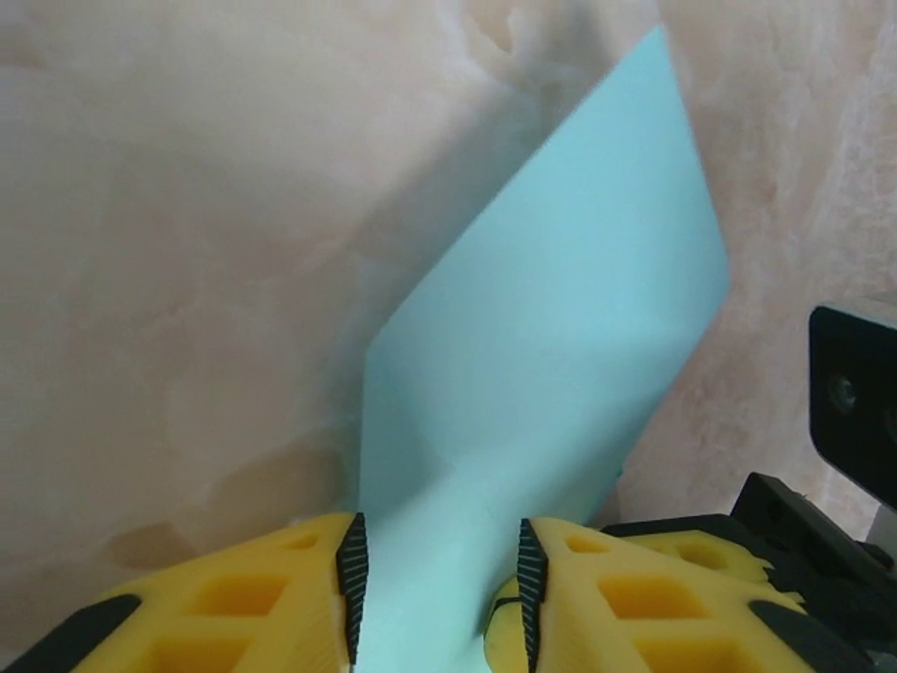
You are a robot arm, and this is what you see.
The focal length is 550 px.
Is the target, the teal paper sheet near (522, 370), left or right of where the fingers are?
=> Right.
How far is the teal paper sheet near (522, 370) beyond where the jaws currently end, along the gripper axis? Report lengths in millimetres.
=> 42 millimetres.
